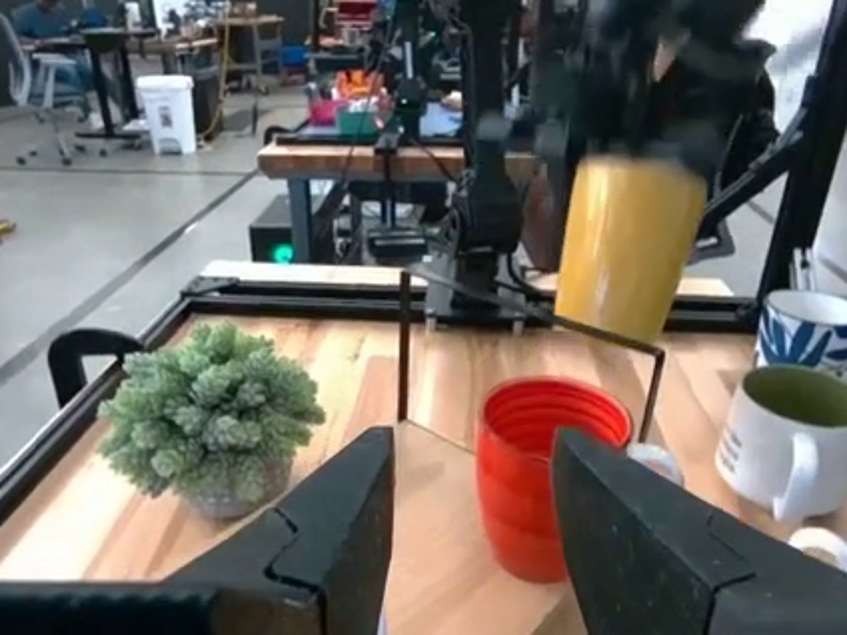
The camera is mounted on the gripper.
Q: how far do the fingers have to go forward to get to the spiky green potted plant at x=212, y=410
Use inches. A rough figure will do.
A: It's 12 inches.
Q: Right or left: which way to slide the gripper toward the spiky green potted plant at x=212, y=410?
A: For the spiky green potted plant at x=212, y=410, it's left.
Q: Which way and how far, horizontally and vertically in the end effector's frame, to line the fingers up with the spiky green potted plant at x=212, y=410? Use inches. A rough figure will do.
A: The in-plane displacement from the gripper axis to the spiky green potted plant at x=212, y=410 amounts to 6 inches to the left and 5 inches down.
